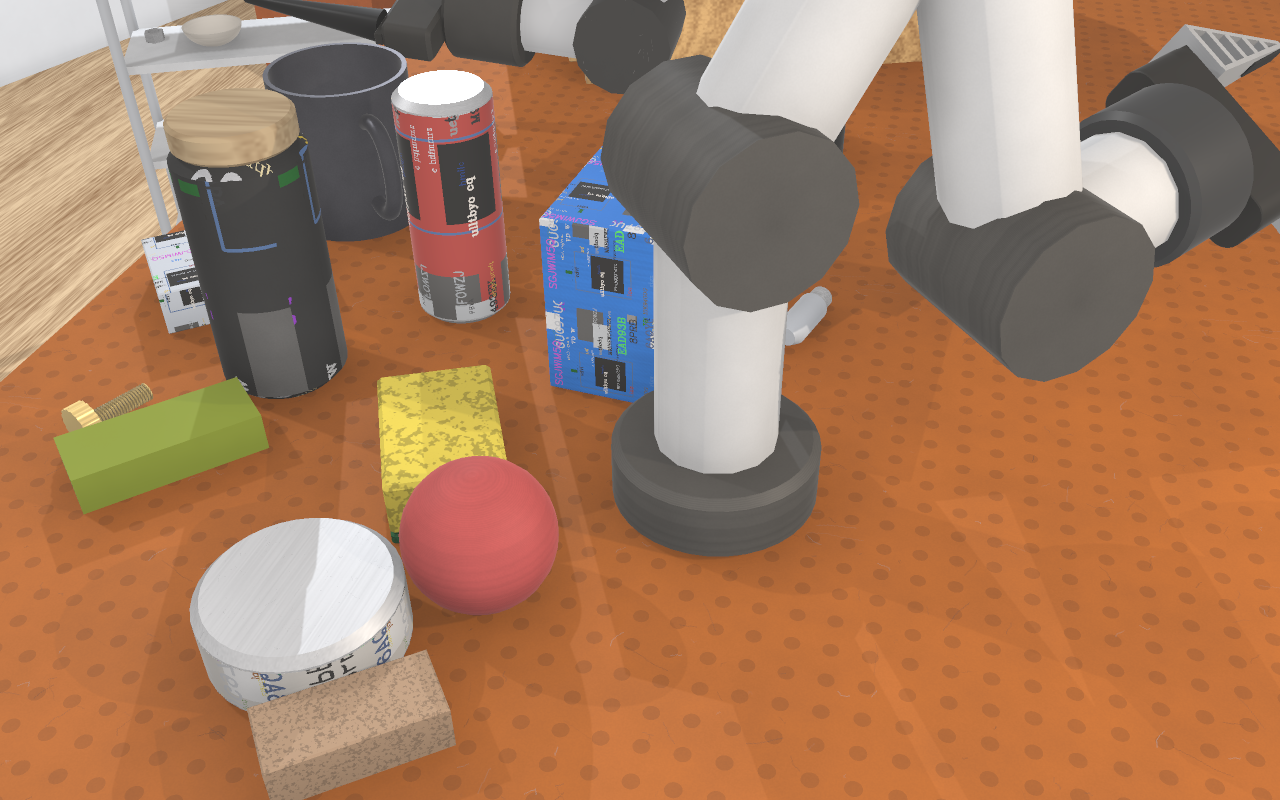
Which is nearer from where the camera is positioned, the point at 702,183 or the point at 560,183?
the point at 702,183

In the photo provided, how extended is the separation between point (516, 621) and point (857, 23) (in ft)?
0.907

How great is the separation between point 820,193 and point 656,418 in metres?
0.142

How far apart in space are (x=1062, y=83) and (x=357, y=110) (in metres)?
0.431

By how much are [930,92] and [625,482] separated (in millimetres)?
211

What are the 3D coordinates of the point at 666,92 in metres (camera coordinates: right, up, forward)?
(0.010, 0.120, 0.472)

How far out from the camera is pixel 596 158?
63.9cm

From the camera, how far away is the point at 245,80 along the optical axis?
2888 millimetres

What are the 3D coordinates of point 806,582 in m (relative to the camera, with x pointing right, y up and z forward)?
(0.073, -0.080, 0.533)

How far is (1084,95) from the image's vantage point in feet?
3.104

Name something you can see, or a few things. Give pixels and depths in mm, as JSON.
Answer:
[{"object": "can", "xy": [300, 609], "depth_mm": 476}, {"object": "plug", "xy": [806, 314], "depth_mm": 675}]

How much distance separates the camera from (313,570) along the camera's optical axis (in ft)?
1.618

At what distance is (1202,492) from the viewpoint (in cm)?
57.7

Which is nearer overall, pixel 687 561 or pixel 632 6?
pixel 687 561

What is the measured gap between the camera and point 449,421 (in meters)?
0.571

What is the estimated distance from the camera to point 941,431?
0.616 m

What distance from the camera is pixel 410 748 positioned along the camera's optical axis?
45.6 cm

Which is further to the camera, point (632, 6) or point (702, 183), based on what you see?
point (632, 6)
